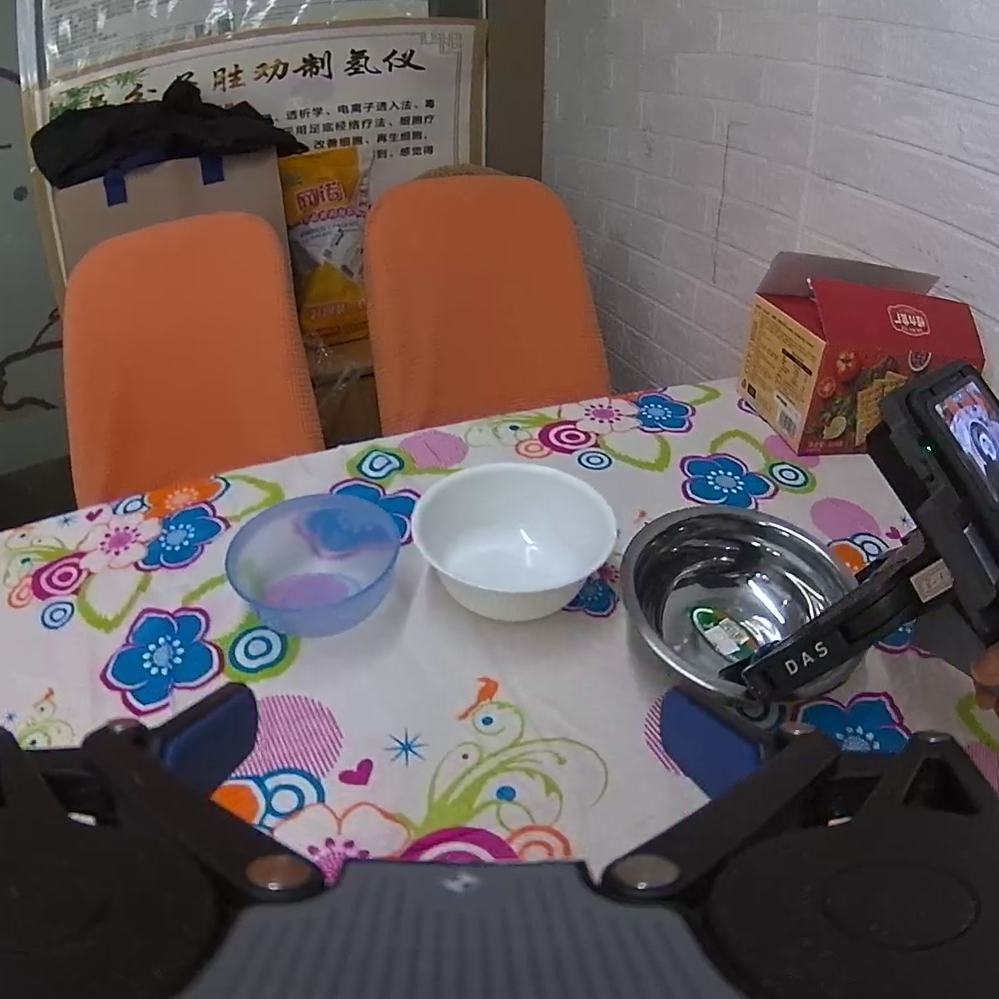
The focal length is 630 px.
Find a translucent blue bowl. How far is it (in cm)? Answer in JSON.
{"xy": [313, 561], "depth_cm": 40.2}
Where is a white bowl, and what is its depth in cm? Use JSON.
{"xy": [514, 538], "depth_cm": 40.5}
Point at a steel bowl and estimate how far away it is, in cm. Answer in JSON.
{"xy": [747, 565], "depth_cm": 35.9}
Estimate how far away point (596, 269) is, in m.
1.17
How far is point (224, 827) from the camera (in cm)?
6.6
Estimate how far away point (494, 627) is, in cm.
35.8
